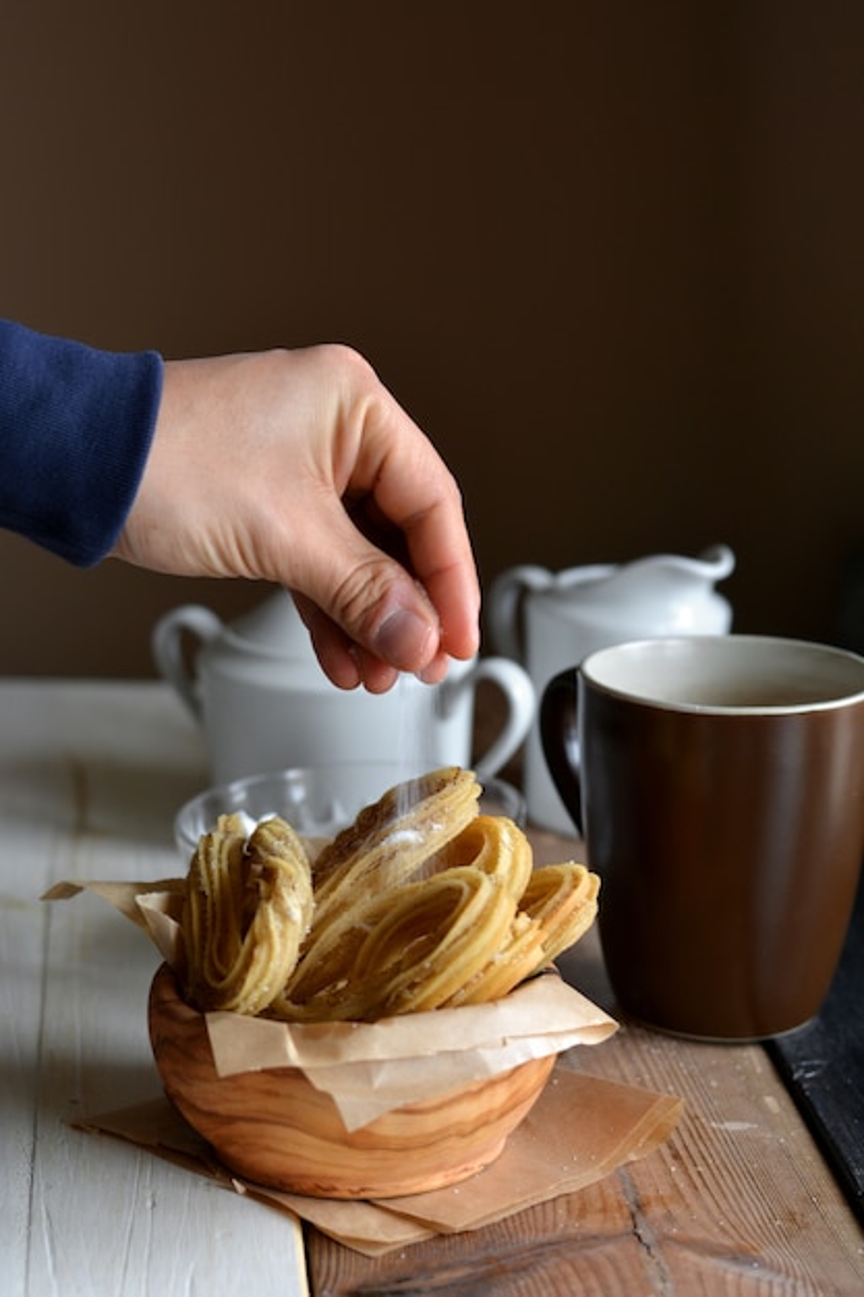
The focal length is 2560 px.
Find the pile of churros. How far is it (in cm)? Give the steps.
Position in the image: (378, 912)
Edges: (183, 933), (597, 883)
Size in the image = √((597 - 183)² + (933 - 883)²) = 417 px
Real size ≈ 12.3 cm
Distance = focal length × real size / size in the image = 2560 × 12.3 / 417 = 75.5 cm
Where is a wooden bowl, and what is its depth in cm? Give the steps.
Position in the image: (315, 1128)
Edges: (162, 1078), (502, 1148)
Size in the image = √((502 - 162)² + (1148 - 1078)²) = 347 px
Real size ≈ 9.9 cm
Distance = focal length × real size / size in the image = 2560 × 9.9 / 347 = 73.0 cm
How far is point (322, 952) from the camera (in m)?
0.755
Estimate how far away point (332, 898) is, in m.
0.765
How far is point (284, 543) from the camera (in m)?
0.778
